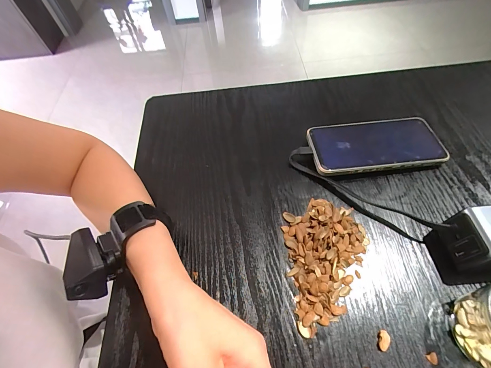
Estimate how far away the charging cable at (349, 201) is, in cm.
28.9
